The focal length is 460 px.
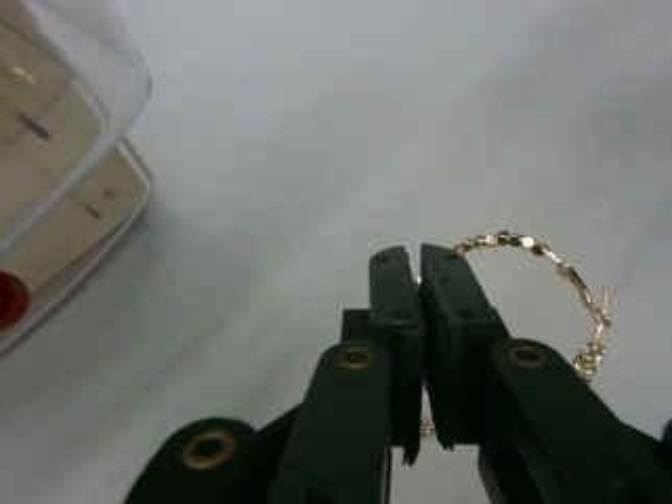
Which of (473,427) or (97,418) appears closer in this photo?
(473,427)

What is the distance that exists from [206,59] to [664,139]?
0.801ft

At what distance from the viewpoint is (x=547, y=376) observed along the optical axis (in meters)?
0.063

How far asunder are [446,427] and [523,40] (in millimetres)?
246

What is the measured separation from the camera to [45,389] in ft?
0.584

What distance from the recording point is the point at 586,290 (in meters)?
0.181

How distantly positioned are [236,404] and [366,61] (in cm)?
18.5

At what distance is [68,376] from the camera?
0.590ft

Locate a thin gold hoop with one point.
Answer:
[534,253]

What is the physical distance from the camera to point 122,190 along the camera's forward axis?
0.181 metres

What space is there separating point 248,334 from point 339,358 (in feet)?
0.396

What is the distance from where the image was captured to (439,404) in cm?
8.1

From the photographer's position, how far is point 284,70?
0.248 metres

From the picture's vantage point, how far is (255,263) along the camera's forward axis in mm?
198

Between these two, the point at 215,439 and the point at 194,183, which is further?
the point at 194,183

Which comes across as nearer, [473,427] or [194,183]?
[473,427]

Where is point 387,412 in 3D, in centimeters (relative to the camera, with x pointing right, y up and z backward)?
(0.7, -2.1, -6.0)

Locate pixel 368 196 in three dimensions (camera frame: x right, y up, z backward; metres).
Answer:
(0.015, 0.026, -0.211)
